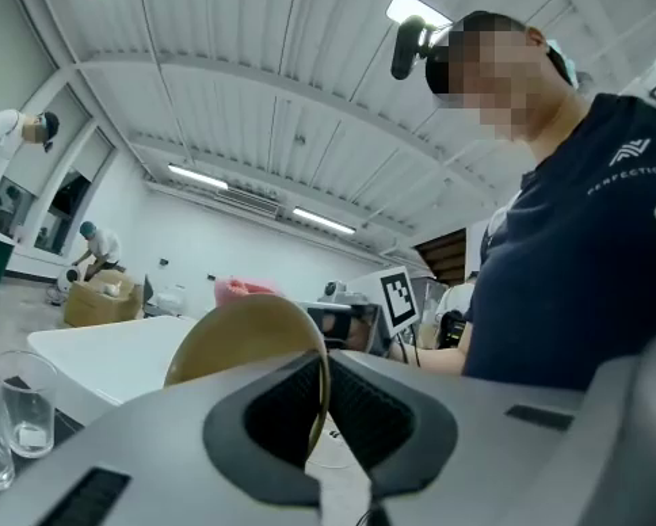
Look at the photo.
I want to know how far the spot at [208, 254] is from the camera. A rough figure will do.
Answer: 4.1 meters
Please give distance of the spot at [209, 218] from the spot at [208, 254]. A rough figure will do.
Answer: 0.8 meters
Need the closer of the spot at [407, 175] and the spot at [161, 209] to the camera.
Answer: the spot at [407, 175]
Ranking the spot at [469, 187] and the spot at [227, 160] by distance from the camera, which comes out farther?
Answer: the spot at [227, 160]
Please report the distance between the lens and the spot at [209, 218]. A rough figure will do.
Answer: 4.2 meters
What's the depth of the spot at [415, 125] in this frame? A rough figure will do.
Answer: 1.8 meters
